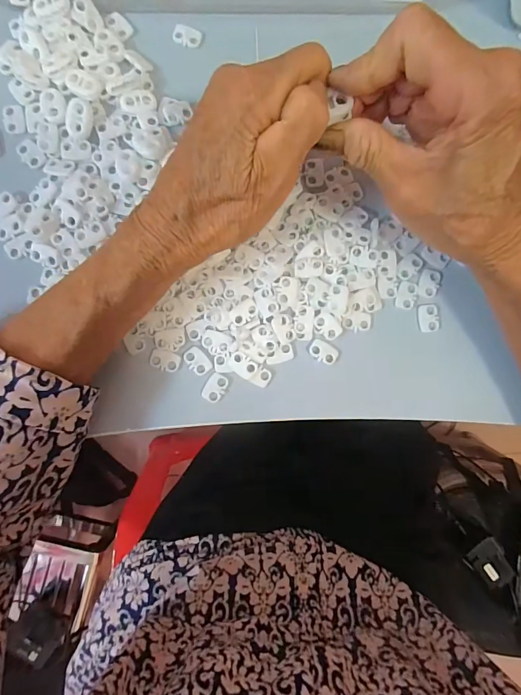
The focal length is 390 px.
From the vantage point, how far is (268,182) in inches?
6.98

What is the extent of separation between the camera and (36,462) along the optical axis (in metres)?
0.205

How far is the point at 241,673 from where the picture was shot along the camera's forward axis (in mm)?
236

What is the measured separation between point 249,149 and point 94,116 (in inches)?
5.37

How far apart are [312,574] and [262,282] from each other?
24.7cm

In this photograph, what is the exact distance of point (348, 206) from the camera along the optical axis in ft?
0.830

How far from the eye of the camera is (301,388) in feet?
0.831

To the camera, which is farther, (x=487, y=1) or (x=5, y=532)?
(x=487, y=1)

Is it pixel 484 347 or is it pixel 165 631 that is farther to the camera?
pixel 165 631

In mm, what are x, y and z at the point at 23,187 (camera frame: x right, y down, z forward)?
(-148, -100, 245)

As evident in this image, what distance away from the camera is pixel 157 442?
0.942 m

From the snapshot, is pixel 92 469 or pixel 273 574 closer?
pixel 273 574

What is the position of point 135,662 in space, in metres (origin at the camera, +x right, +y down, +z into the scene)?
(-0.077, 0.195, 0.243)

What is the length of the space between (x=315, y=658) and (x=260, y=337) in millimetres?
203

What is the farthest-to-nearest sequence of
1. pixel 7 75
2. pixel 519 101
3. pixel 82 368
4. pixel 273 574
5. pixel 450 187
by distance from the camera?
1. pixel 273 574
2. pixel 7 75
3. pixel 82 368
4. pixel 450 187
5. pixel 519 101

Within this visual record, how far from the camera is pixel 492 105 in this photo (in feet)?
0.514

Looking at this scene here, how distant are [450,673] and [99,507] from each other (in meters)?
0.889

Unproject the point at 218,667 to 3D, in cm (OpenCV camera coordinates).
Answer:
(-2.5, 18.9, 23.1)

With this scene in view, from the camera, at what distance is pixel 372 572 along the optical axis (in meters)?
0.334

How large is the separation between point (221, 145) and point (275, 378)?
0.137m

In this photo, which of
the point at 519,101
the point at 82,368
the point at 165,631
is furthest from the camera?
the point at 165,631

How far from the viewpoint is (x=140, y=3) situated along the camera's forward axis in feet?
0.831

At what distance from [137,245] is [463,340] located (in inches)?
8.21
